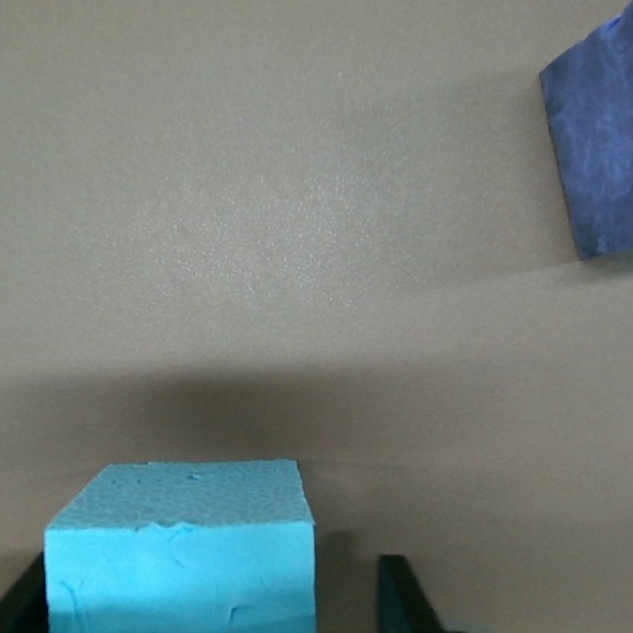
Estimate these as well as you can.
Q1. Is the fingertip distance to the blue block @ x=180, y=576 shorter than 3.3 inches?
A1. yes

